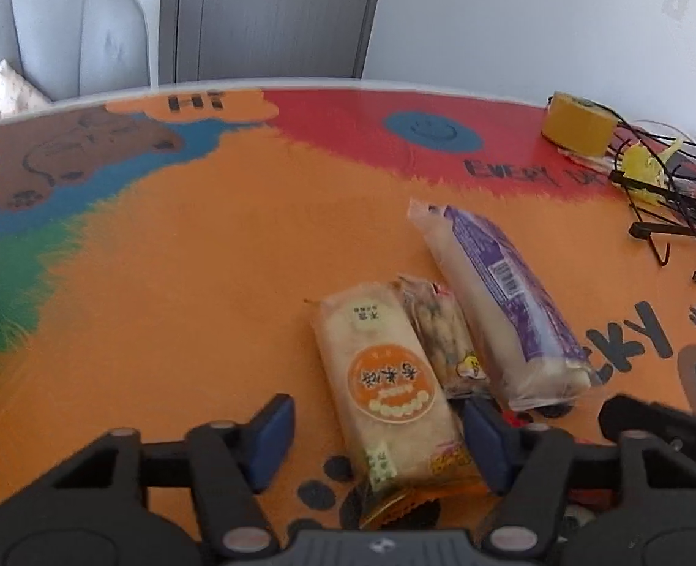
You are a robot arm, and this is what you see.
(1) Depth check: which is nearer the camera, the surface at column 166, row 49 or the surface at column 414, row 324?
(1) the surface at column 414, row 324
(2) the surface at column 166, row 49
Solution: (1) the surface at column 414, row 324
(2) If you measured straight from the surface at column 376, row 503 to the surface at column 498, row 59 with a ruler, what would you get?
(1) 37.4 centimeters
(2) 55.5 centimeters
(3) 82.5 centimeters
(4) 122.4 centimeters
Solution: (4) 122.4 centimeters
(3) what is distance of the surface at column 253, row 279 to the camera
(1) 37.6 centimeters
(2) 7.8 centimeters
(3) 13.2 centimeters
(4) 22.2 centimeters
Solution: (4) 22.2 centimeters
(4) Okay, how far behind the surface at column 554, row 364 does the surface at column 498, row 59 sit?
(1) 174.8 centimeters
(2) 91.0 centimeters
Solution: (2) 91.0 centimeters
